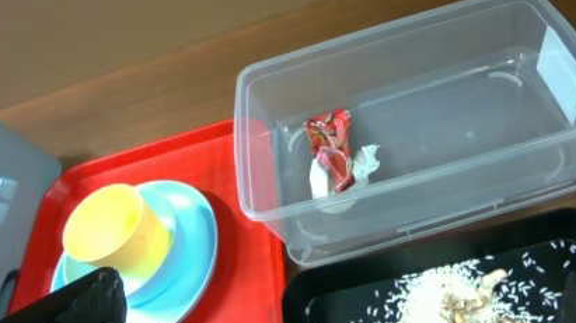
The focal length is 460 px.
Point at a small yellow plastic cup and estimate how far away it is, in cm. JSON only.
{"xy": [117, 237], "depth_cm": 39.8}
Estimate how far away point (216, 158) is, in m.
0.541
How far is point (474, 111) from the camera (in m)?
0.493
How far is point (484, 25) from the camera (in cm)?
47.7
